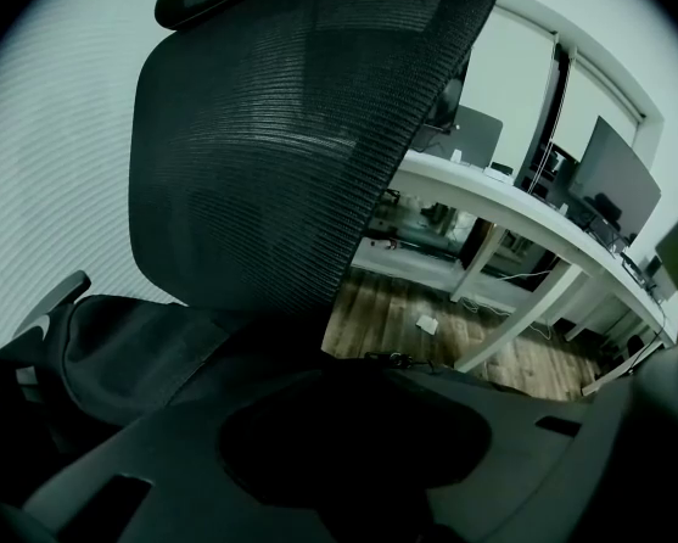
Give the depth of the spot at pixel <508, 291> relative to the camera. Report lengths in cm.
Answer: 113.5 cm
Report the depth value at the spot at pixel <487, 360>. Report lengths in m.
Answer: 0.775 m
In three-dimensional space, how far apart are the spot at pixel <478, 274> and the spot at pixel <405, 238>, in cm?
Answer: 68.5 cm
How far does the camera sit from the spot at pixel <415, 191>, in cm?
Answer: 38.4 cm
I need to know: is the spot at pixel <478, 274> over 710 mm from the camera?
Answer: yes
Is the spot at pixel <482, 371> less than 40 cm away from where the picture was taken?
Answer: no
